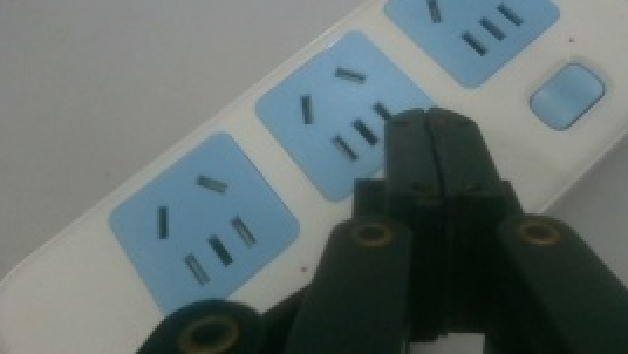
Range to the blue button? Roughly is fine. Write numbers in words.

one hundred twenty-two millimetres

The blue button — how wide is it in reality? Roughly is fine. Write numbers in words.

twelve millimetres

